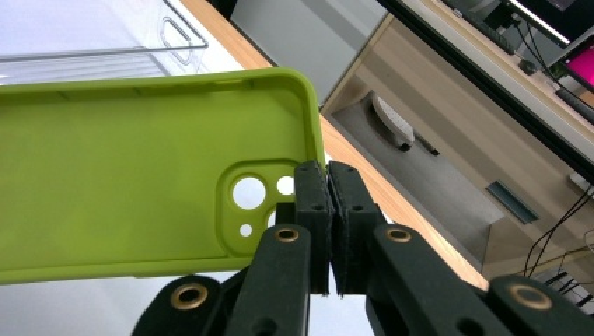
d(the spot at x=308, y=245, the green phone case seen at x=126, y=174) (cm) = 7.0
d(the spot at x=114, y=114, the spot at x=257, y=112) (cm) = 5.1
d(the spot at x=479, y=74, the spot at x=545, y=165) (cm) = 53.6
